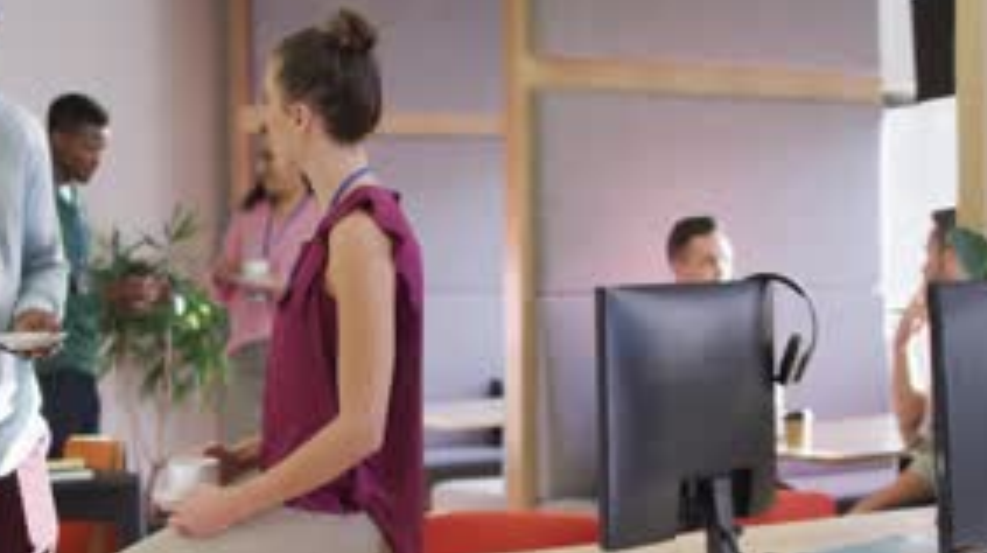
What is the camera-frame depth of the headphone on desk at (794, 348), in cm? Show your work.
Edge pixels: (769, 271), (799, 384)
Real size across the line of sight ≈ 17.3 cm
Size in pixels = √((799 - 769)² + (384 - 271)²) = 117 px
Focal length ≈ 2000 px
Distance = focal length · real size / size in pixels = 2000 · 17.3 / 117 = 295.7 cm
